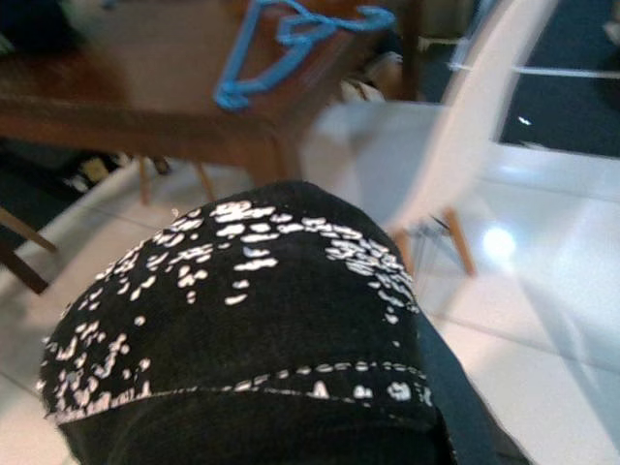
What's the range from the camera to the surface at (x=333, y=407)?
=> Estimated at 6 cm.
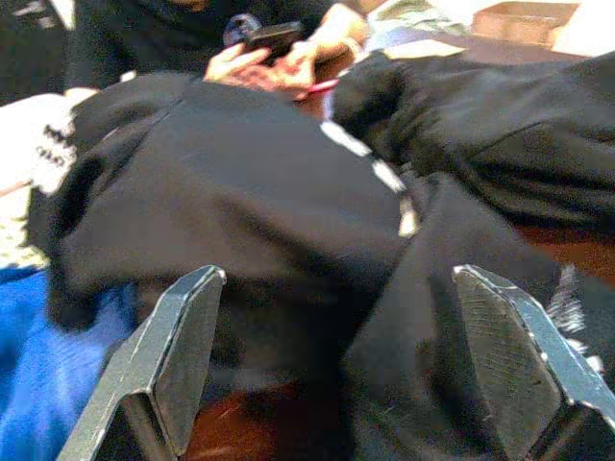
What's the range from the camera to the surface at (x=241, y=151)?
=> Estimated at 16 cm.
